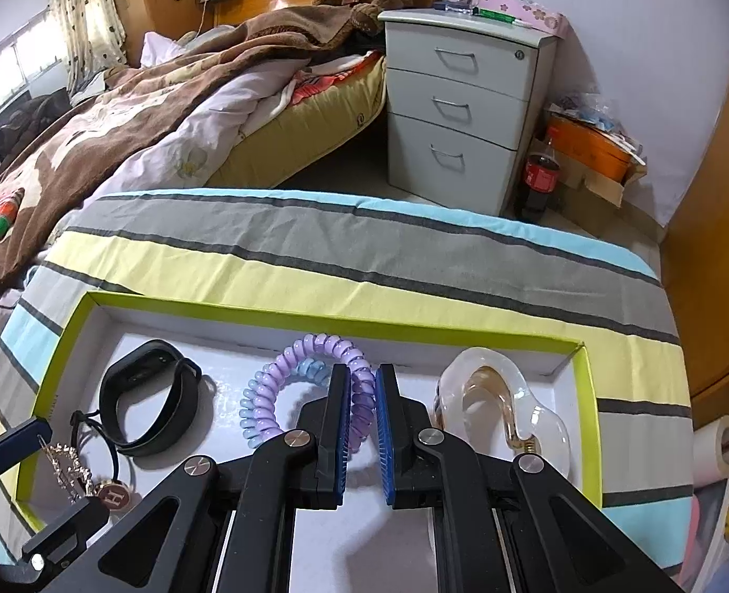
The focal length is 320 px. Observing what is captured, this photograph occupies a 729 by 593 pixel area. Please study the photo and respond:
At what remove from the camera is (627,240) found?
2.830ft

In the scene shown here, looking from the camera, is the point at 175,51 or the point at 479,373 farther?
the point at 175,51

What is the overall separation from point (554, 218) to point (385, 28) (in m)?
0.755

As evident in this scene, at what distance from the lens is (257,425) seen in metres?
0.116

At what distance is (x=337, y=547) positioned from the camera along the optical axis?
0.103 metres

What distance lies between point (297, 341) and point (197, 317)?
0.056 meters

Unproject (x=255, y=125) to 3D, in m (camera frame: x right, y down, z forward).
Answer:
(-0.226, -0.355, 0.580)

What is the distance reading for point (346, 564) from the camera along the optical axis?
3.88 inches

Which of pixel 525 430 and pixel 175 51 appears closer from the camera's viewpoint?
pixel 525 430

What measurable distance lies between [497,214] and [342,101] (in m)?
0.532

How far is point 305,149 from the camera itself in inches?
27.69

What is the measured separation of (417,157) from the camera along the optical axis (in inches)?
34.76

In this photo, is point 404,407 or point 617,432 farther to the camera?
point 617,432

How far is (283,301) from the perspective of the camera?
0.583ft

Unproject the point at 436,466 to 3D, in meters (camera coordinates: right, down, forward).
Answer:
(0.018, 0.042, 0.070)

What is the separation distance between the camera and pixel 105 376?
0.130 m

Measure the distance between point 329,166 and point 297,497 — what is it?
1.088 m
